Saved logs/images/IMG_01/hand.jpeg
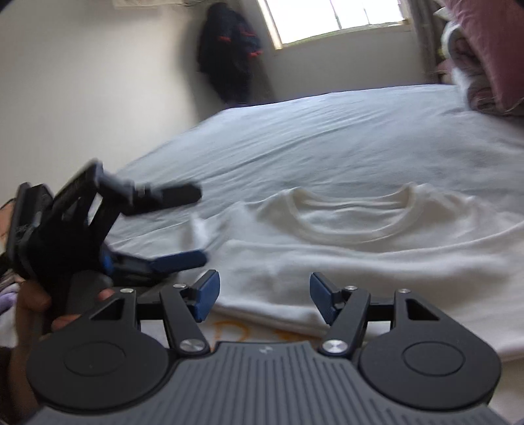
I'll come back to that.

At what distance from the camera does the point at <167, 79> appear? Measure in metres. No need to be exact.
1.9 meters.
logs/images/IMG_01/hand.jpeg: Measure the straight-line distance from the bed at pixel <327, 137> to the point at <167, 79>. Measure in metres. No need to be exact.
2.0 meters.
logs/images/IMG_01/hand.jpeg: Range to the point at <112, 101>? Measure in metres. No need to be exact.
1.5 meters.
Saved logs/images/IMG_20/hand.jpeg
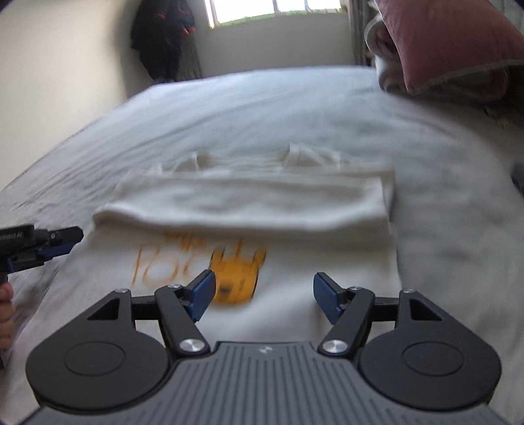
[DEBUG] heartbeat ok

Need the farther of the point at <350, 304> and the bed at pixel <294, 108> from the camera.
The bed at pixel <294, 108>.
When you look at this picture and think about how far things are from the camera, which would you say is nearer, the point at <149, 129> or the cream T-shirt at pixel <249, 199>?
The cream T-shirt at pixel <249, 199>.
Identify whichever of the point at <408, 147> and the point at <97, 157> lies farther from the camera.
The point at <97, 157>.
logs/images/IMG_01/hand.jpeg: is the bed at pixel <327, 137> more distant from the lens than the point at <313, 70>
No.
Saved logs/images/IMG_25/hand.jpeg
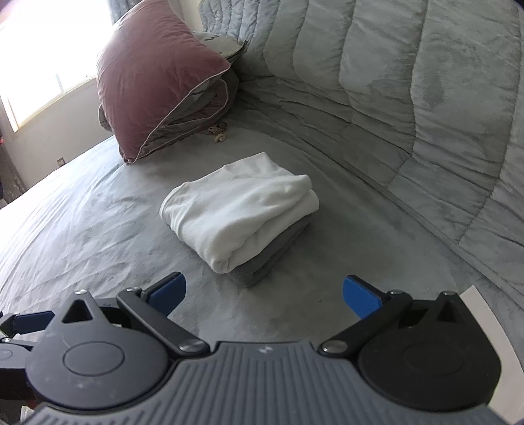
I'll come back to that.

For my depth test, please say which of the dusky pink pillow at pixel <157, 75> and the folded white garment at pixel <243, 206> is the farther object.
The dusky pink pillow.
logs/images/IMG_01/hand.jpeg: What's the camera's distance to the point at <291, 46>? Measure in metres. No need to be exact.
2.0 meters.
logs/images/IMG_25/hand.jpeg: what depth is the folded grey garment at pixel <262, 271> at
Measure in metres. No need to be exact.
0.3 meters.
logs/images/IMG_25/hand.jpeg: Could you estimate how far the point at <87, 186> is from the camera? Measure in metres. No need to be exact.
0.7 meters.
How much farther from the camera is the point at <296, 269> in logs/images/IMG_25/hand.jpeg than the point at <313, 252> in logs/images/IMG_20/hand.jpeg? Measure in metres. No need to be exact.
0.1 meters.
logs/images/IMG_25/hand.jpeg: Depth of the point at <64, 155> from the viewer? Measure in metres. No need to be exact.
1.8 meters.
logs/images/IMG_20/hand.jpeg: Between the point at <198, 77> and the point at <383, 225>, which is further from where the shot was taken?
The point at <198, 77>.
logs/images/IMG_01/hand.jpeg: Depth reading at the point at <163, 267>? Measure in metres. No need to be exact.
0.2 meters.
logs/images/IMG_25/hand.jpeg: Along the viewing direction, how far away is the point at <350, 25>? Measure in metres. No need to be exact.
0.3 meters.
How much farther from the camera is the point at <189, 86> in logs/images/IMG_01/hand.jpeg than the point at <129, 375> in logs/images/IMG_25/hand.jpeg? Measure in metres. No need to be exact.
2.1 meters.
